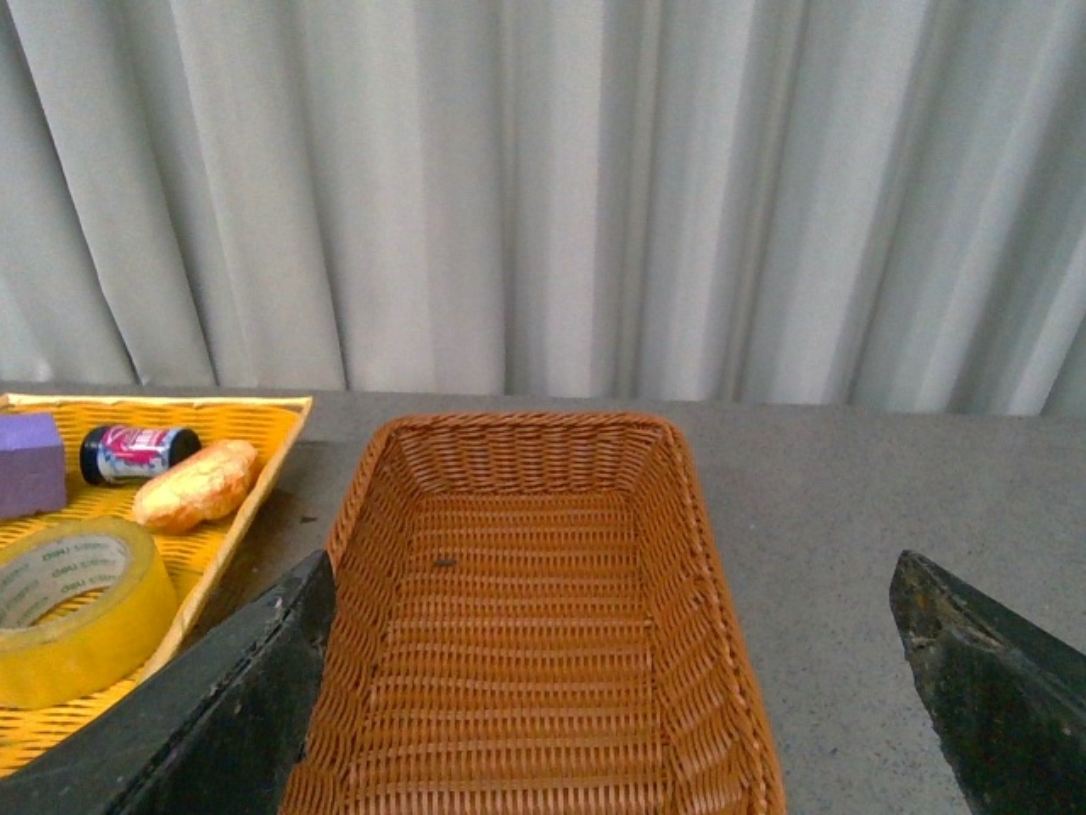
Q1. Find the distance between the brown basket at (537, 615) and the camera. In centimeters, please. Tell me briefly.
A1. In camera coordinates, the brown basket at (537, 615) has a depth of 43.6cm.

